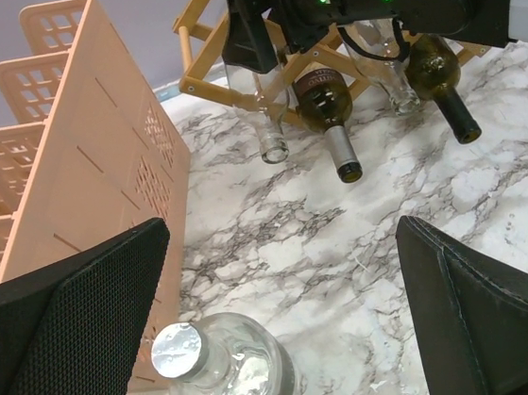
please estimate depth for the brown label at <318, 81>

514 mm

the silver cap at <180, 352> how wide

32 mm

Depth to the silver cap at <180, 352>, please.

247 mm

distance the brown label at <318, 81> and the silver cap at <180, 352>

361 mm

